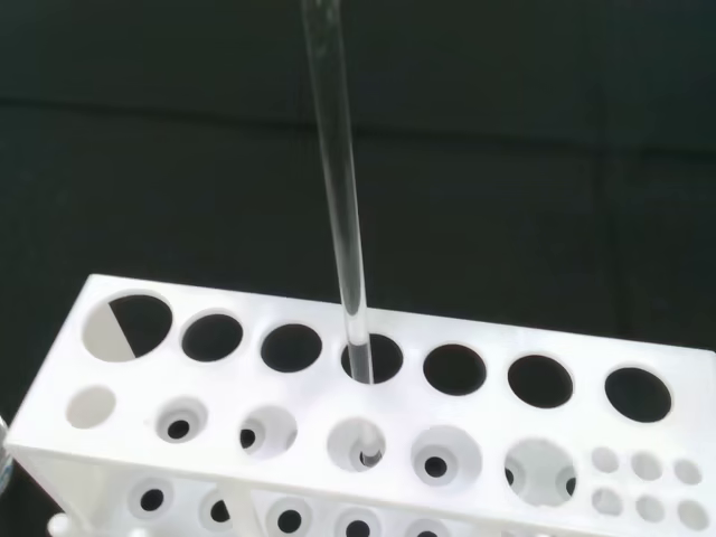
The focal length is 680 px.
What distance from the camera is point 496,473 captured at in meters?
0.209

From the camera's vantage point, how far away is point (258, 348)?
0.238 meters

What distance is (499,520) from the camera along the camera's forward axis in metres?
0.200

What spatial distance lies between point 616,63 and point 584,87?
0.133ft

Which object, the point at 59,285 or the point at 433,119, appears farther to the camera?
the point at 433,119

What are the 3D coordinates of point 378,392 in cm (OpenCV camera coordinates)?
(0.6, 4.1, 22.6)

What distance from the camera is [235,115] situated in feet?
1.505

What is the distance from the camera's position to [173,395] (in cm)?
22.6

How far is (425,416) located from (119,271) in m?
0.221

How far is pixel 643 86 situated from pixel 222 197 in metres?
0.297

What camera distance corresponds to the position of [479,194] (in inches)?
16.15

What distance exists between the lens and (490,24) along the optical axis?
527 millimetres

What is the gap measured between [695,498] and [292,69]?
0.386m

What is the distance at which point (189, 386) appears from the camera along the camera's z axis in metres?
0.228

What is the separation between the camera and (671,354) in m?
0.235

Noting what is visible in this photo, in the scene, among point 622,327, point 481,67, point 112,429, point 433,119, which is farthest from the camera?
point 481,67

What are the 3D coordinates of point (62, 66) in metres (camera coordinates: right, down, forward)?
(-0.214, -0.146, 0.495)

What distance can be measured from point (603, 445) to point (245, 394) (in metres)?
0.115

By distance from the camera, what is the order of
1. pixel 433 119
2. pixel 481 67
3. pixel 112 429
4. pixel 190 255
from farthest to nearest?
1. pixel 481 67
2. pixel 433 119
3. pixel 190 255
4. pixel 112 429

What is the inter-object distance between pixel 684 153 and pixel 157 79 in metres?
0.355

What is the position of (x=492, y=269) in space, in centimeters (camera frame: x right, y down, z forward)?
(7.2, 0.0, 37.3)

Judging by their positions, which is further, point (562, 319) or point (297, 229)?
point (297, 229)
